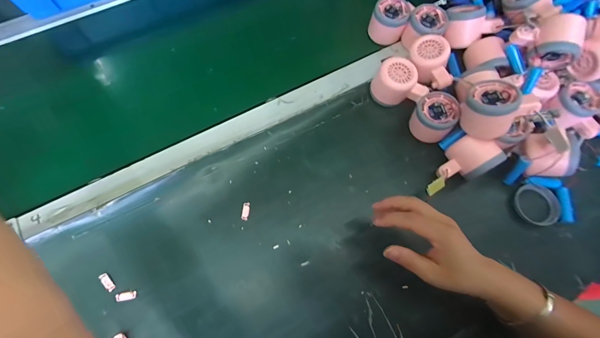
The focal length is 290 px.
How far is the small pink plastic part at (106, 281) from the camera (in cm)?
36.1
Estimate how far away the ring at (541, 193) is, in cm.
40.7
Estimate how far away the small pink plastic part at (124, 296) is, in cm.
35.9
